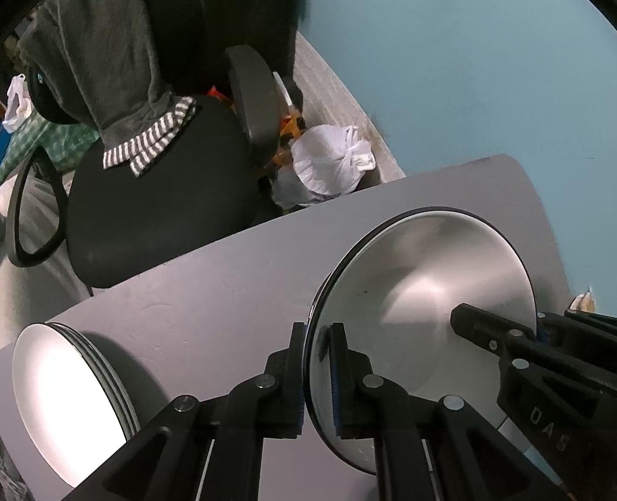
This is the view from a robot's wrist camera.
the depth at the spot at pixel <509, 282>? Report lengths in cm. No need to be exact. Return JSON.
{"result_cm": 10}
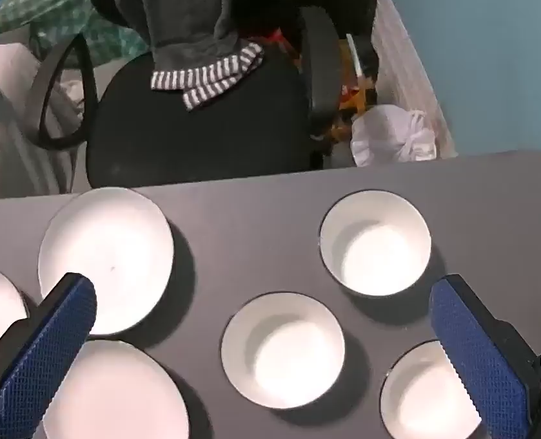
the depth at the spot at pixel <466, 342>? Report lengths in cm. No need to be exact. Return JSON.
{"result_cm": 9}
